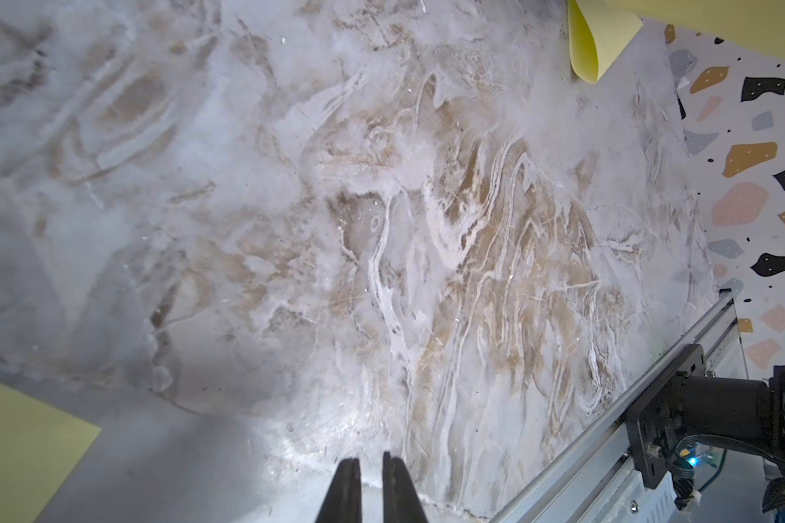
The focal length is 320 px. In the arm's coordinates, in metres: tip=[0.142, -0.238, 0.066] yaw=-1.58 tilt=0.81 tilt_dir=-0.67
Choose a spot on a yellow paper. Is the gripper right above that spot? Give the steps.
Yellow paper: at (2, 446)
Spot straight below the gripper: (306, 425)
Error right in the image ≈ -0.094 m
Error up in the image ≈ 0.007 m, after correcting for the viewing angle (in raw pixels, the point is below the landing spot)
Image right, in the arm's axes = (cos(yaw), sin(yaw)) = (cos(-1.58), sin(-1.58)) = (-0.009, -1.000)
Image up, in the arm's axes = (-sin(yaw), cos(yaw)) = (1.000, -0.009)
Move = error right × image right + error up × image up = -0.094 × (-0.009, -1.000) + 0.007 × (1.000, -0.009) = (0.008, 0.094) m
Target = tip + move = (0.142, -0.238) + (0.008, 0.094) = (0.150, -0.144) m
Distance to move = √(0.008² + 0.094²) = 0.094 m
Lined up (within 0.02 m)? 0.094 ≥ 0.02, so no
